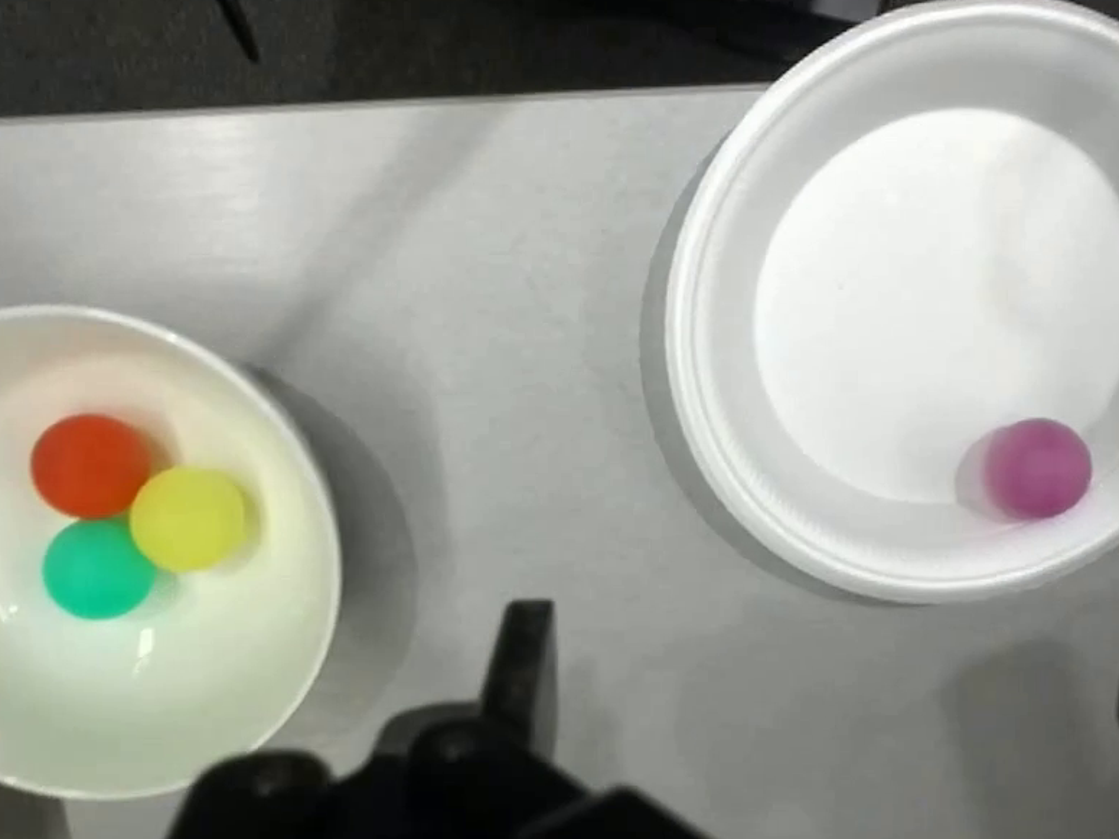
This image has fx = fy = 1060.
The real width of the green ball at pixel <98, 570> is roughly 3.6 centimeters.
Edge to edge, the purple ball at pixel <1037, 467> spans 4.2 centimeters.
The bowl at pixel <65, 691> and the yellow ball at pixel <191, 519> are 8.7 centimeters apart.
